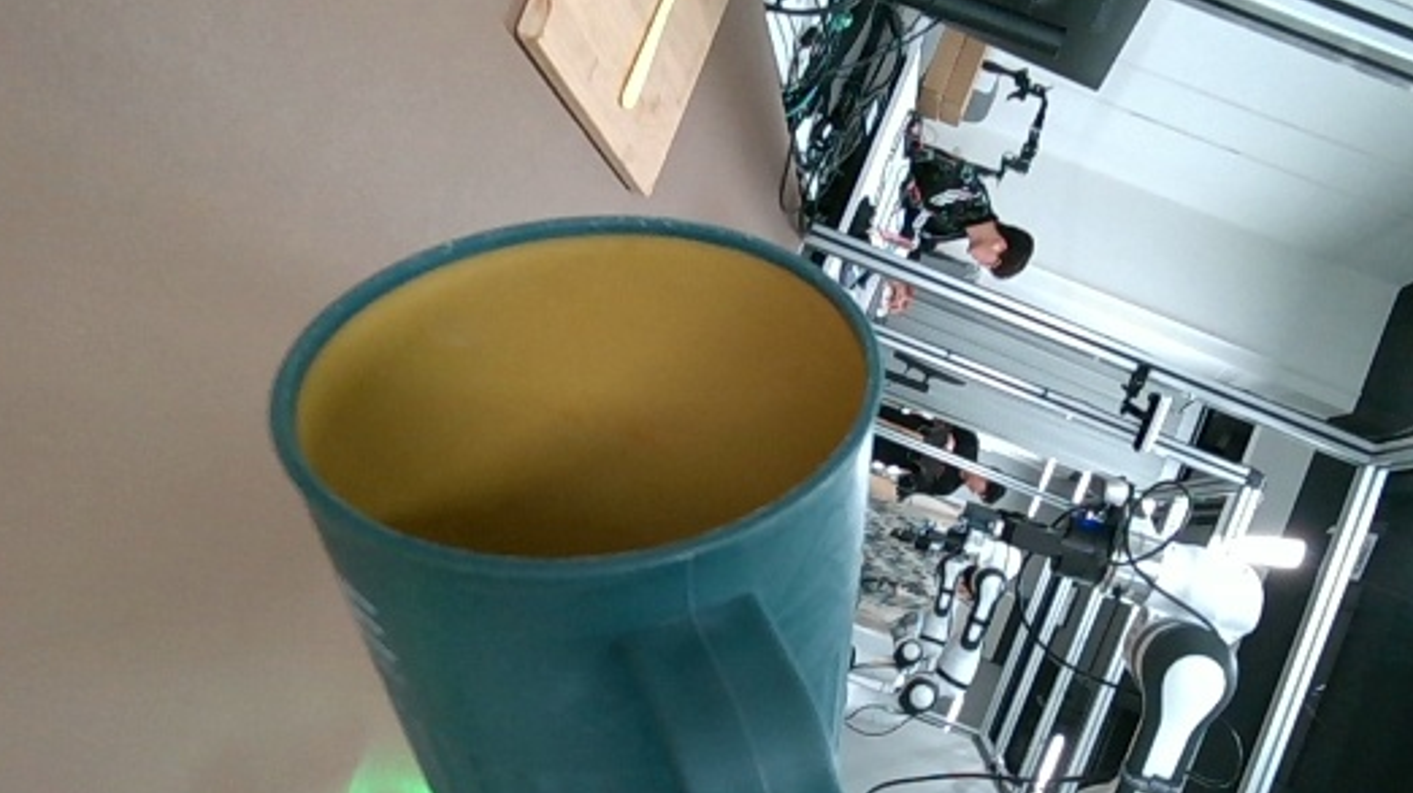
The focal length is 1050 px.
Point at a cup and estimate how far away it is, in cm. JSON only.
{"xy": [572, 442], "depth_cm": 18.4}
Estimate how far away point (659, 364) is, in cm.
17.8
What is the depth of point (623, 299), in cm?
17.2
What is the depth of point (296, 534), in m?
0.645
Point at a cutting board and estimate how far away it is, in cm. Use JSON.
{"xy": [586, 17], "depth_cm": 71.7}
